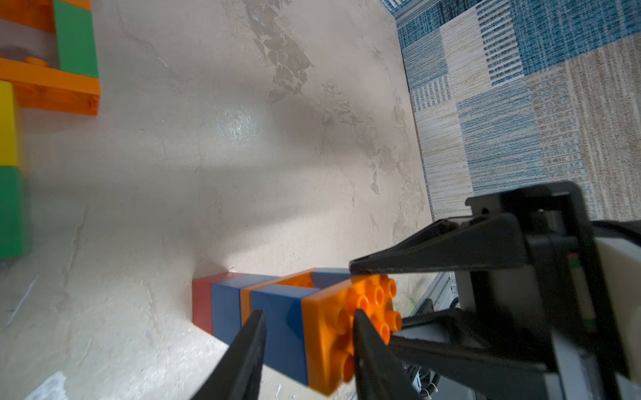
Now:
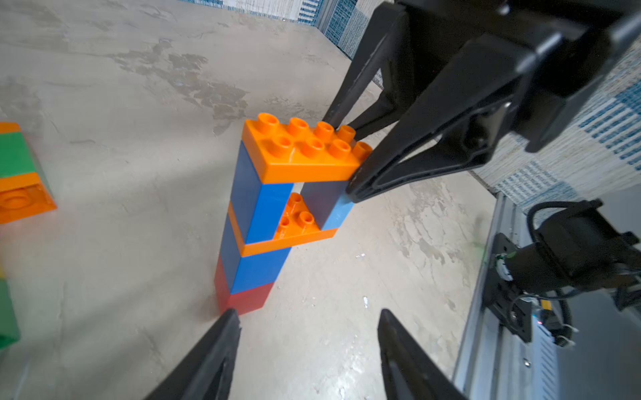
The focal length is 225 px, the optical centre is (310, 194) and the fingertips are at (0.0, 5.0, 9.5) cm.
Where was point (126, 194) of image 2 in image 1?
[167, 131]
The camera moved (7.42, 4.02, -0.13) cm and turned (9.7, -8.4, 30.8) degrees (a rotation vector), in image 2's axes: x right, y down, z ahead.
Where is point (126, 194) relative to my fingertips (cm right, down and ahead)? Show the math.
Match in image 1: (167, 131)
Lens distortion: small
Without the rotation = (167, 131) rotated by (-9.7, 8.4, -30.8) degrees = (208, 238)
Disparity in x = 208 - 126 = 82 px
Pixels from centre = 208 - 310 = -102 px
Depth = (focal length × move right - pixels from centre × move ahead) / disparity = (225 × 7.42 - (-102) × (-0.13)) / 82 = (1669.5 - 13.26) / 82 = 1656.24 / 82 = 20.2 cm
Right of the camera = (x - centre x) × depth / focal length = (126 - 310) × 20.2 / 225 = -16.5 cm
Down from the camera = (y - centre y) × depth / focal length = (194 - 194) × 20.2 / 225 = 0.0 cm
Offset = (right, down, depth) - fingertips = (-16.5, 0.0, 20.2) - (0.0, 5.0, 9.5) = (-16.5, -5.0, 10.7) cm
If I closed now, would that point be between the fingertips? no
